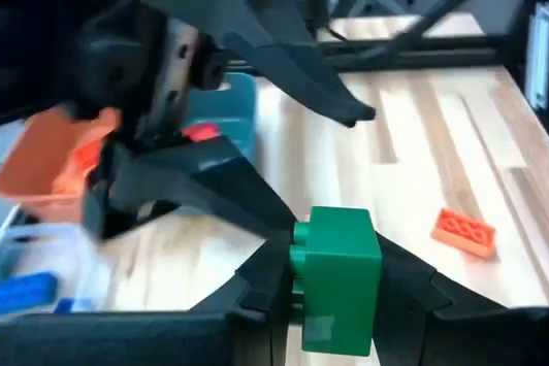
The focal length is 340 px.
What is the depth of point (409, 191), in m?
0.444
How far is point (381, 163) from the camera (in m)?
0.476
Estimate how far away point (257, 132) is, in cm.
52.5
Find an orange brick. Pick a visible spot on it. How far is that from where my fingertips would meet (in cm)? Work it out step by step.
Where the fingertips would meet: pixel (323, 247), depth ≈ 11.0 cm
Orange brick: pixel (461, 232), depth ≈ 38.2 cm
Forward = object depth − fingertip depth = 38.2 − 11.0 = 27.2 cm
Right of the fingertips ≈ 18.5 cm
Down from the fingertips ≈ 3.1 cm
Straight-line distance = √(forward² + right² + down²) = √(27.2² + 18.5² + 3.1²) = 33.0 cm
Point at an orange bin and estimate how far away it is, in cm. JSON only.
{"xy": [39, 176], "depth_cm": 44.5}
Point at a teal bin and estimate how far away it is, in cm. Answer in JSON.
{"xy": [223, 107], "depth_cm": 52.1}
